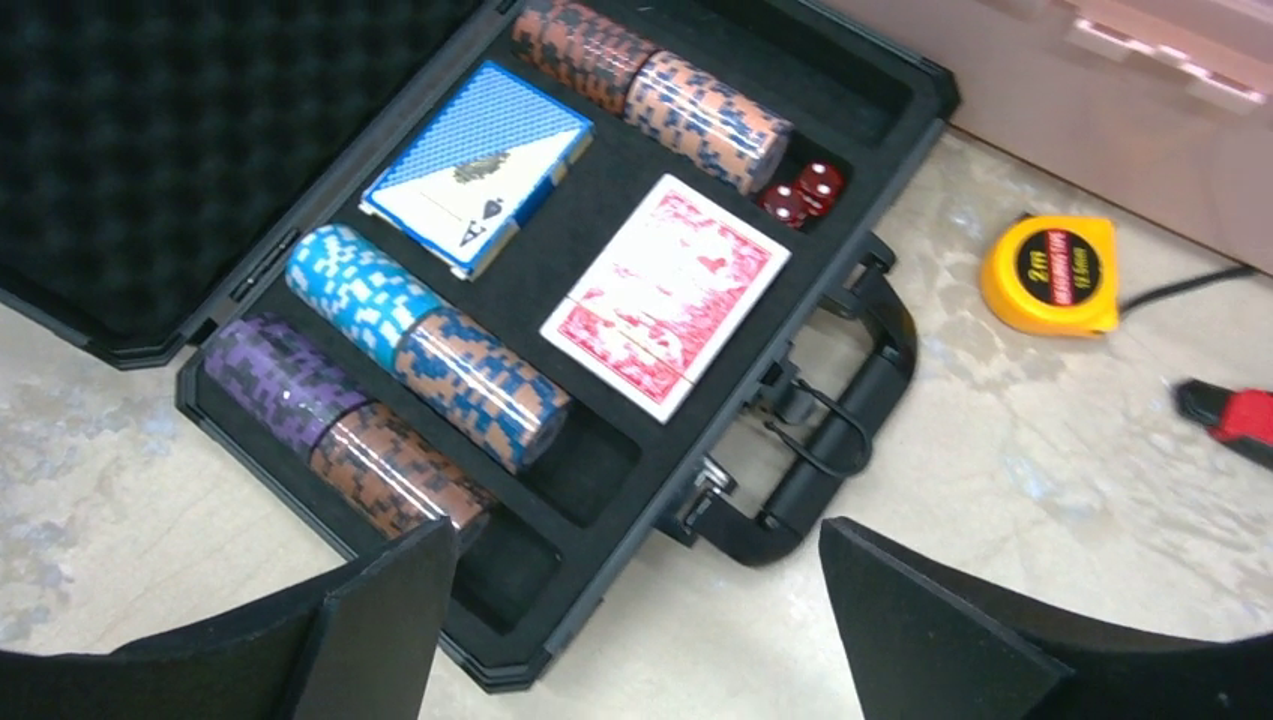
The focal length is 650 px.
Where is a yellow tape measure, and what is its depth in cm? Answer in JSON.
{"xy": [1050, 269], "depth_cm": 30.4}
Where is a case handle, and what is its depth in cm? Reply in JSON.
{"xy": [757, 540], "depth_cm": 27.7}
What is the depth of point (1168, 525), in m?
0.291
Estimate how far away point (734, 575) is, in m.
0.300
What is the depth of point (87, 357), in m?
0.351
